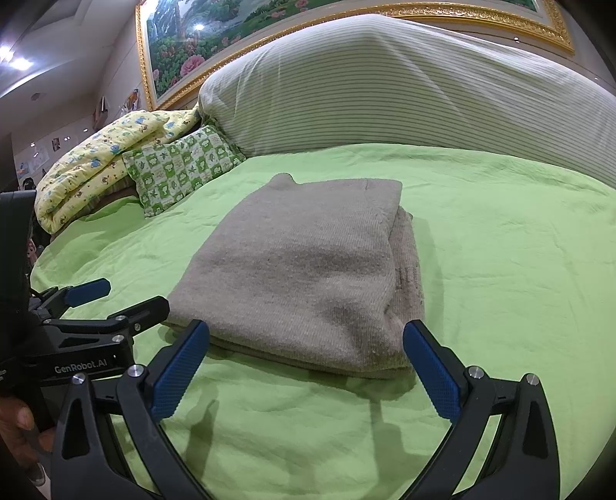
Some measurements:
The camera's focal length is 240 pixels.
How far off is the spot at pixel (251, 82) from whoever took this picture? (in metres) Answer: 0.519m
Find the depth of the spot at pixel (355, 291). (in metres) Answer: 0.160m
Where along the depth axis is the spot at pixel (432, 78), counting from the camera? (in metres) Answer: 0.336m
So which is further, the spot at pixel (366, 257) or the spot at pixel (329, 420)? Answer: the spot at pixel (366, 257)
